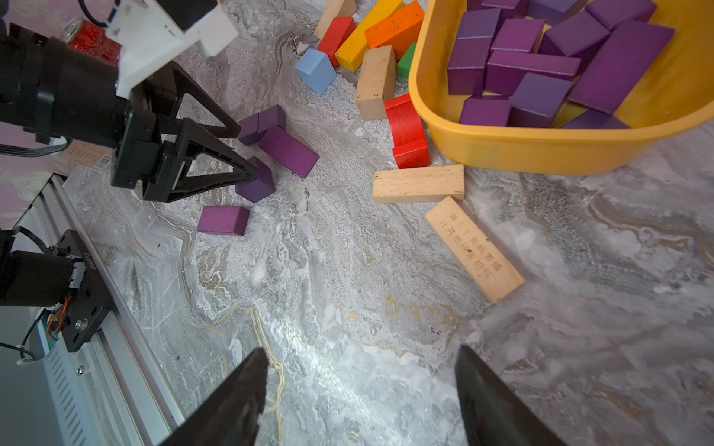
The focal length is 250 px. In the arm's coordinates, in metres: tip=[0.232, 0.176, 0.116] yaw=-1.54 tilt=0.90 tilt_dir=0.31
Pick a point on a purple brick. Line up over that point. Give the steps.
Purple brick: at (636, 44)
Going straight down, the gripper lands at: (405, 346)
Gap right in the picture ≈ 0.167 m
Gap up in the picture ≈ 0.172 m
Picture right, in the arm's axes = (cos(yaw), sin(yaw)) = (cos(-1.54), sin(-1.54)) = (0.031, -1.000)
Picture up, in the arm's axes = (-sin(yaw), cos(yaw)) = (1.000, 0.031)
Move = gap right × picture right + gap up × picture up = 0.167 × (0.031, -1.000) + 0.172 × (1.000, 0.031) = (0.177, -0.162) m
Target = tip + move = (0.232, 0.176) + (0.177, -0.162) = (0.409, 0.014) m
Distance to move = √(0.177² + (-0.162)²) = 0.240 m
Already lined up (within 0.02 m)? 0.240 ≥ 0.02, so no
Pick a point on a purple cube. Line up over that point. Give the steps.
Purple cube: at (224, 220)
Going straight down, the gripper lands at: (405, 346)
Gap right in the picture ≈ -0.191 m
Gap up in the picture ≈ 0.114 m
Picture right, in the arm's axes = (cos(yaw), sin(yaw)) = (cos(-1.54), sin(-1.54)) = (0.031, -1.000)
Picture up, in the arm's axes = (-sin(yaw), cos(yaw)) = (1.000, 0.031)
Move = gap right × picture right + gap up × picture up = -0.191 × (0.031, -1.000) + 0.114 × (1.000, 0.031) = (0.108, 0.195) m
Target = tip + move = (0.232, 0.176) + (0.108, 0.195) = (0.340, 0.371) m
Distance to move = √(0.108² + 0.195²) = 0.223 m
Already lined up (within 0.02 m)? 0.223 ≥ 0.02, so no
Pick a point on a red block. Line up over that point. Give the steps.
Red block: at (340, 28)
Going straight down, the gripper lands at: (405, 346)
Gap right in the picture ≈ -0.054 m
Gap up in the picture ≈ 0.328 m
Picture right, in the arm's axes = (cos(yaw), sin(yaw)) = (cos(-1.54), sin(-1.54)) = (0.031, -1.000)
Picture up, in the arm's axes = (-sin(yaw), cos(yaw)) = (1.000, 0.031)
Move = gap right × picture right + gap up × picture up = -0.054 × (0.031, -1.000) + 0.328 × (1.000, 0.031) = (0.326, 0.064) m
Target = tip + move = (0.232, 0.176) + (0.326, 0.064) = (0.558, 0.240) m
Distance to move = √(0.326² + 0.064²) = 0.332 m
Already lined up (within 0.02 m)? 0.332 ≥ 0.02, so no
